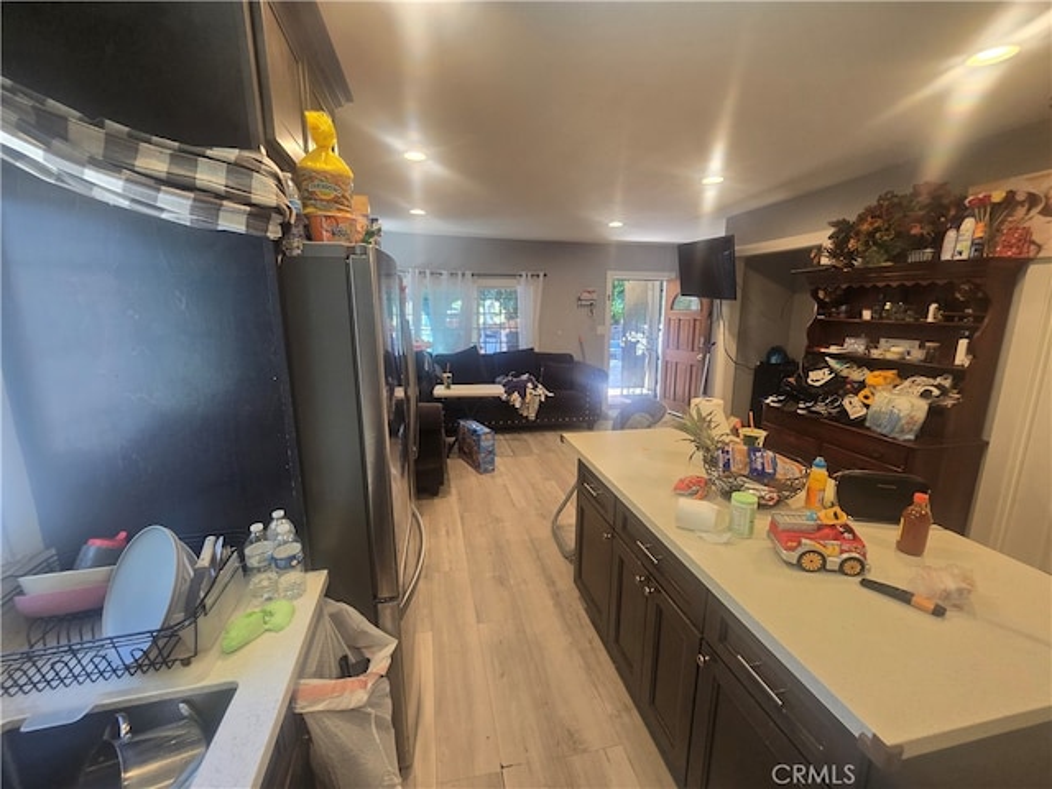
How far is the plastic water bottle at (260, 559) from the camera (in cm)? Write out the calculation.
Endpoints: (256, 522), (262, 603)
Actual size ≈ 19.7 cm
Apparent size = √((262 - 256)² + (603 - 522)²) = 81 px
Focal length ≈ 430 px
Distance from the camera = focal length × actual size / apparent size = 430 × 19.7 / 81 = 104.6 cm
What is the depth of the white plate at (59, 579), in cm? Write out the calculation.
Endpoints: (19, 587), (110, 577)
Actual size ≈ 19.0 cm
Apparent size = √((110 - 19)² + (587 - 577)²) = 92 px
Distance from the camera = focal length × actual size / apparent size = 430 × 19.0 / 92 = 88.8 cm
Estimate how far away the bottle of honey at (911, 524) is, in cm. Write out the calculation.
Endpoints: (923, 492), (908, 556)
Actual size ≈ 17.7 cm
Apparent size = √((923 - 908)² + (556 - 492)²) = 66 px
Distance from the camera = focal length × actual size / apparent size = 430 × 17.7 / 66 = 115.3 cm
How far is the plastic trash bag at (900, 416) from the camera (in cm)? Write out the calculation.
Endpoints: (870, 406), (923, 423)
Actual size ≈ 32.7 cm
Apparent size = √((923 - 870)² + (423 - 406)²) = 56 px
Distance from the camera = focal length × actual size / apparent size = 430 × 32.7 / 56 = 251.1 cm
